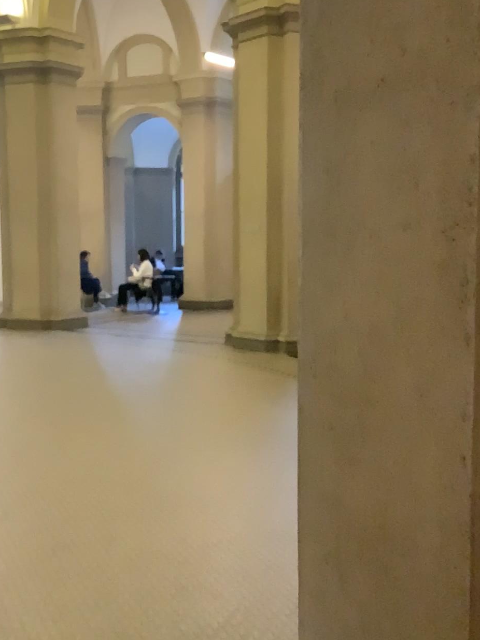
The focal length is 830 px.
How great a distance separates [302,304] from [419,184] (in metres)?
0.44

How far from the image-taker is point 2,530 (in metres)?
4.20

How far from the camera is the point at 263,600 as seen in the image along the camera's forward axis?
137 inches

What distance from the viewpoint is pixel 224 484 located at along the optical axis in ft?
16.4

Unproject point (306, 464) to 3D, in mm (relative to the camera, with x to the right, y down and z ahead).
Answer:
(135, 295, 1725)

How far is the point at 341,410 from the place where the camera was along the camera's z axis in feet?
5.25

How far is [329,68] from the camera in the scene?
159 cm

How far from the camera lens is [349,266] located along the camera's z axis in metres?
1.55

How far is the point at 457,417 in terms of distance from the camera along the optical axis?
1313 mm

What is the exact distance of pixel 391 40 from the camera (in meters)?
1.40

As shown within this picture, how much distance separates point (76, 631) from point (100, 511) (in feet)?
4.46

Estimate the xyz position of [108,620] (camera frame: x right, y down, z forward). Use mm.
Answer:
(-515, 1169, 3260)

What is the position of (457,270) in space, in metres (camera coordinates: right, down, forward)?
(0.33, -0.08, 1.29)

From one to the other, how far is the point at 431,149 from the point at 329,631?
3.18 feet

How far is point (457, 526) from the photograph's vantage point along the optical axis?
4.33ft
